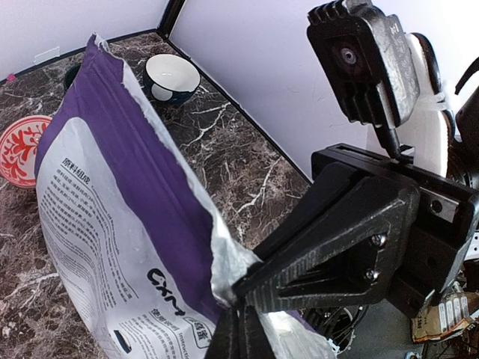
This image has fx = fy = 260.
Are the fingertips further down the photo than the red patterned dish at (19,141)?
yes
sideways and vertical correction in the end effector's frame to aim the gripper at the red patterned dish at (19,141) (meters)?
left 0.319m; up 0.024m
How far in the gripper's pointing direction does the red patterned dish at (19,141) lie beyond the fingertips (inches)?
8.6in
